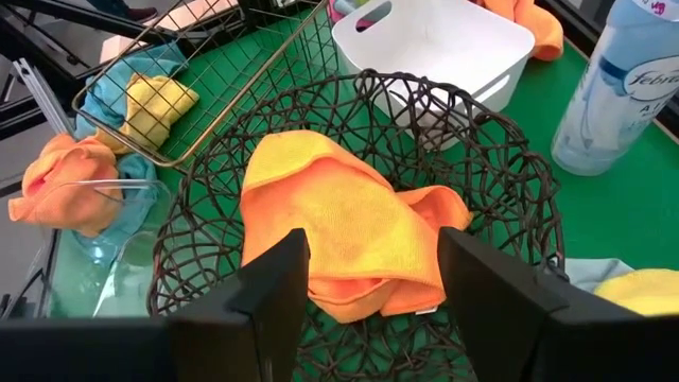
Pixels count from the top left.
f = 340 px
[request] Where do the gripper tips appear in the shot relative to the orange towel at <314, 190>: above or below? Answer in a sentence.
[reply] In the shot, the gripper tips are below the orange towel at <314, 190>.
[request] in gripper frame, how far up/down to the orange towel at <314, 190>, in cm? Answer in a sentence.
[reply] It's 5.4 cm down in the gripper's frame.
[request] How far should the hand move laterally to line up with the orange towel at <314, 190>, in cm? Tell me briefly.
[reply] 3.3 cm to the left.
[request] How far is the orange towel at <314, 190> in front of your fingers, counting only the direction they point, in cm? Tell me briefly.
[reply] About 19.8 cm along the axis.
